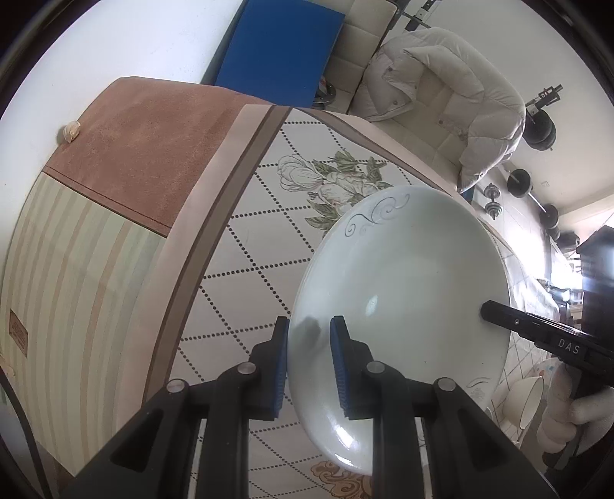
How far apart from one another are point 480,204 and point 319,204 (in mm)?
1686

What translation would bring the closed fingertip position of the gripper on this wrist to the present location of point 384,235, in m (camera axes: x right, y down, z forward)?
(0.047, -0.051, 0.008)

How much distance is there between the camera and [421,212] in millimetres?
139

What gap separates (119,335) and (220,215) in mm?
179

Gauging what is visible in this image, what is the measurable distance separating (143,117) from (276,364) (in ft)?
1.166

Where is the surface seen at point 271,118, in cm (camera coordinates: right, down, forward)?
(-4.5, -17.6, 25.1)

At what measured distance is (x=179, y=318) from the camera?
0.676 ft

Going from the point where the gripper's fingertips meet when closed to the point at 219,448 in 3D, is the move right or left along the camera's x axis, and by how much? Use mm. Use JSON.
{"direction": "left", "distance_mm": 22}

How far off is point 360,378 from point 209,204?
22.5cm

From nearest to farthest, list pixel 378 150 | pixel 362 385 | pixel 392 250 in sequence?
pixel 362 385 → pixel 392 250 → pixel 378 150

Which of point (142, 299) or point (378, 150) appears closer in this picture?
point (142, 299)

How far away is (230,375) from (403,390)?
0.057 m

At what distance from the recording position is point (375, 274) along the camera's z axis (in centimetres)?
14.5

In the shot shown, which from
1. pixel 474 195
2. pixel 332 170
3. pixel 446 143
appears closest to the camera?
pixel 332 170

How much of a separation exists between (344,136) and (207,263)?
9.24 inches

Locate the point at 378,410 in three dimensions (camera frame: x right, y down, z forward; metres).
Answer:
(0.022, 0.046, 0.060)

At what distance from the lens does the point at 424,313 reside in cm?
15.8

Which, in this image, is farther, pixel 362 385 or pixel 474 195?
pixel 474 195

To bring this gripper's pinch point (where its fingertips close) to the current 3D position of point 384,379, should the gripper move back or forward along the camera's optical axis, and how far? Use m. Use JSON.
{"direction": "back", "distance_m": 0.062}

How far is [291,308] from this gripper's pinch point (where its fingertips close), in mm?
104

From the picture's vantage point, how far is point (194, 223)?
0.735 ft

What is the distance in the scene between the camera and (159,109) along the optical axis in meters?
0.230

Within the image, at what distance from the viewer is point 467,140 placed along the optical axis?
0.609 meters

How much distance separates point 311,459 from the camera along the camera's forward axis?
0.204 meters

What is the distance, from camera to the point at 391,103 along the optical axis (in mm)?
615

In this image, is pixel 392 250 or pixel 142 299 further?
pixel 142 299

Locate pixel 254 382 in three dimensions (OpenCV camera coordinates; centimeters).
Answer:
(-1.8, 4.1, 7.1)
